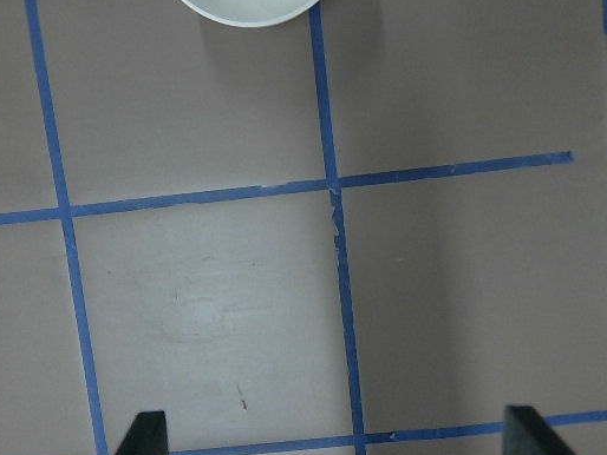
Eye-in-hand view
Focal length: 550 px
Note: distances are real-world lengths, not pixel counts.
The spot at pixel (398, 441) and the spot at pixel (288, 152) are 28 cm apart.
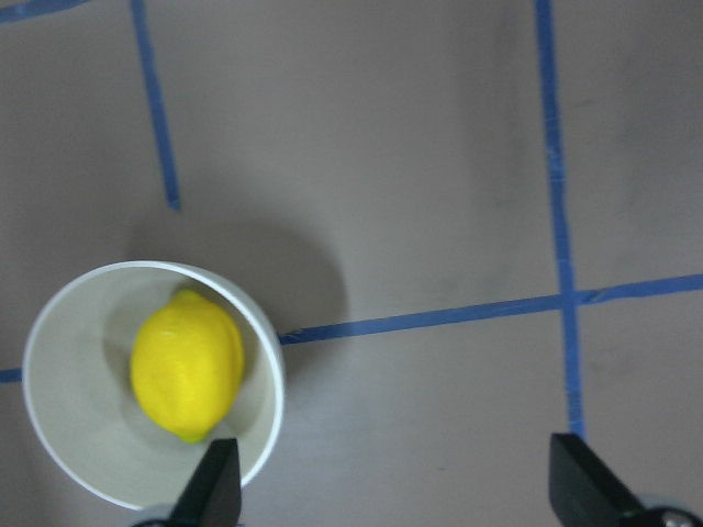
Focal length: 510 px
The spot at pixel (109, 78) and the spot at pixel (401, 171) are 20 cm apart.
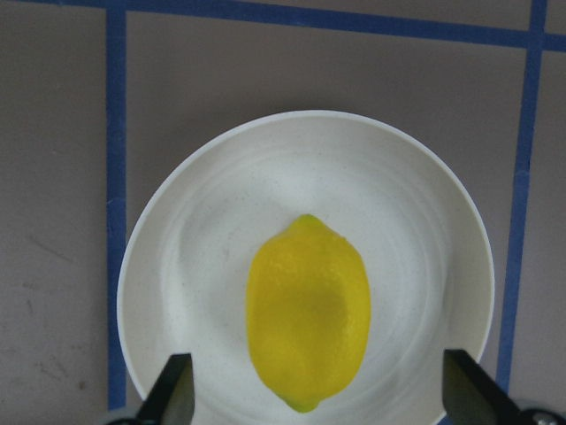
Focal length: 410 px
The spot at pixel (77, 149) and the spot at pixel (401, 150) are 17 cm apart.
